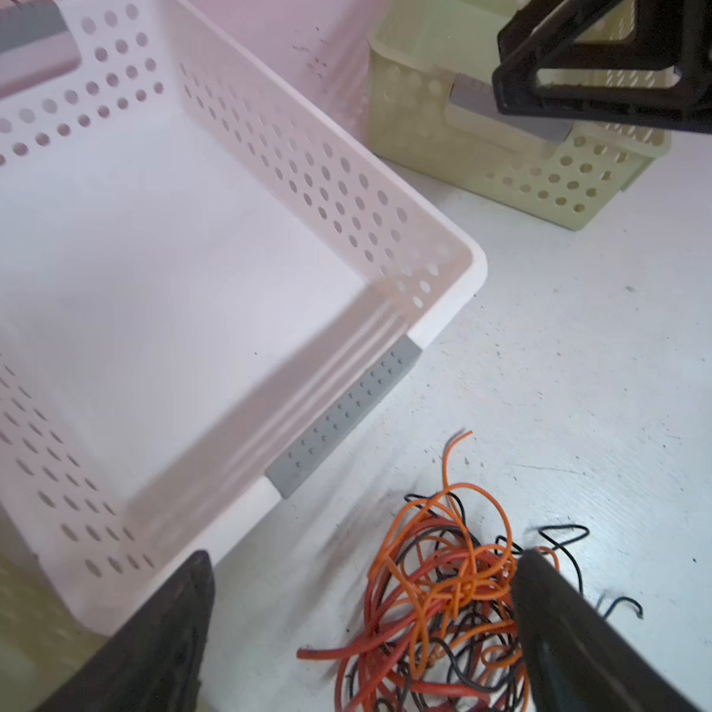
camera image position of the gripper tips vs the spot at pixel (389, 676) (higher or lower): higher
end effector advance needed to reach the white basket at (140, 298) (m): 0.180
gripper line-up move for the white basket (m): 0.138 left, then 0.002 up
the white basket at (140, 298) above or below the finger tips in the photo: above
